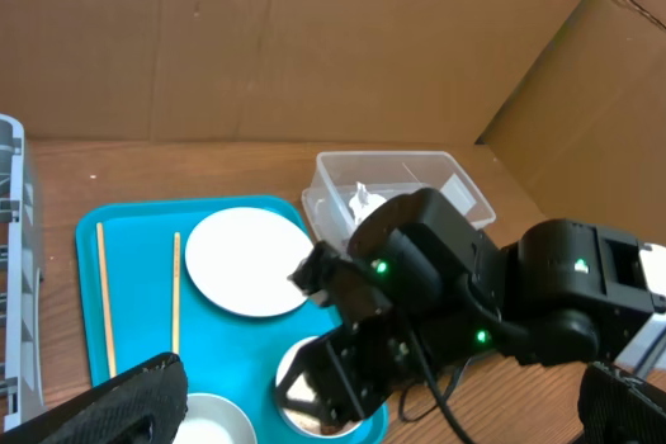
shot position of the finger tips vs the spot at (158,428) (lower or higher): Higher.
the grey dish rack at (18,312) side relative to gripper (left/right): Left.
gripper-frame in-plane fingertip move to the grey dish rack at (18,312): Left: 31 centimetres, down: 15 centimetres.
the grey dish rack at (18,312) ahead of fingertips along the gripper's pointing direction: 21 centimetres.
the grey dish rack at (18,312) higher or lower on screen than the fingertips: Higher.
